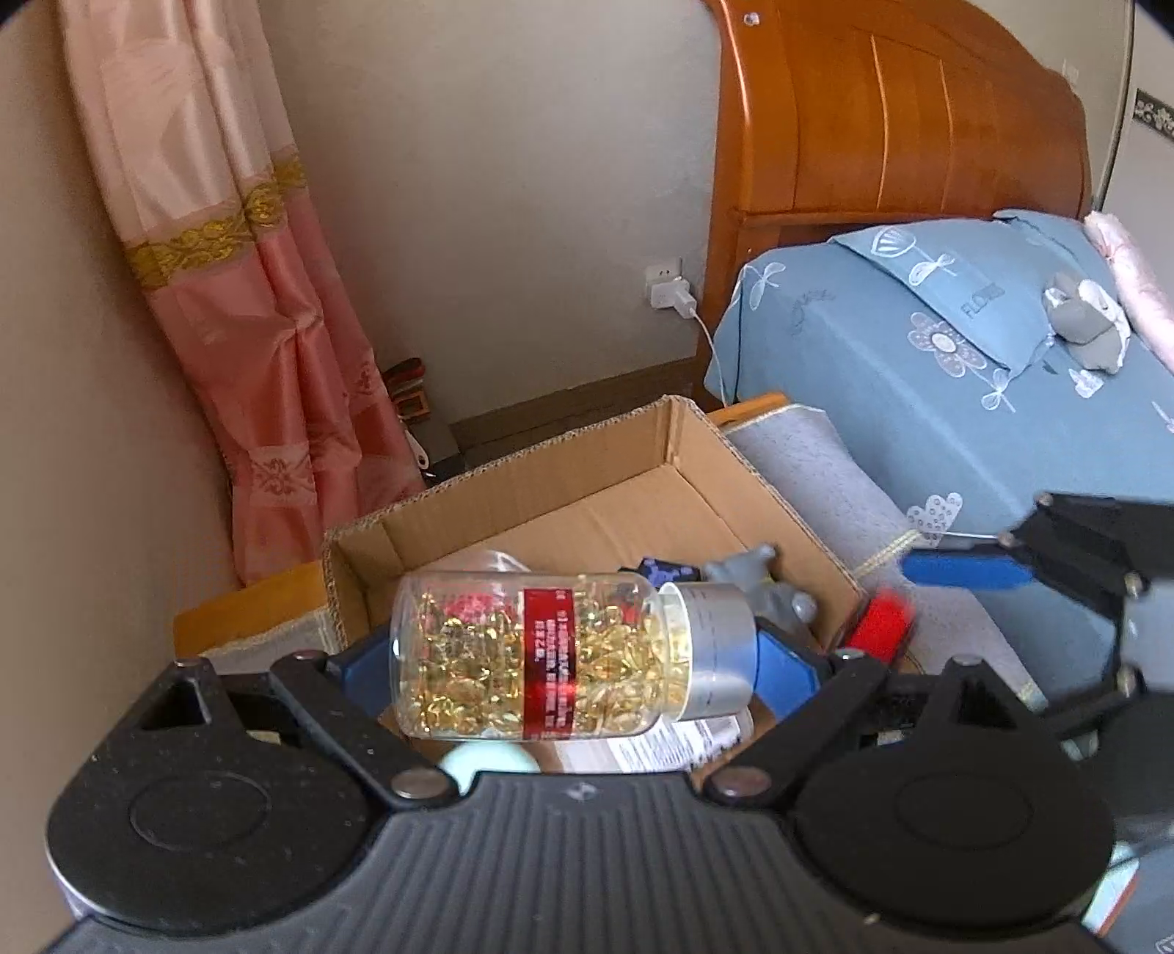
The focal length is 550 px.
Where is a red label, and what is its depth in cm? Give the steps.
Location: (548, 677)
Edge pixels: (524, 664), (575, 664)
Apparent span = 575 - 524 = 51 px
Actual span ≈ 1.1 cm
Depth = focal length · actual span / apparent span = 550 · 1.1 / 51 = 11.9 cm
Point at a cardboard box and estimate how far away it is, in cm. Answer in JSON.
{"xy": [650, 481], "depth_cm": 39.5}
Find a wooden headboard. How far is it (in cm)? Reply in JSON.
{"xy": [858, 114], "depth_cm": 75.1}
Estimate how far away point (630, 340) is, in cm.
119.4
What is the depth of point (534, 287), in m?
1.01
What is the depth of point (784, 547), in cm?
30.5
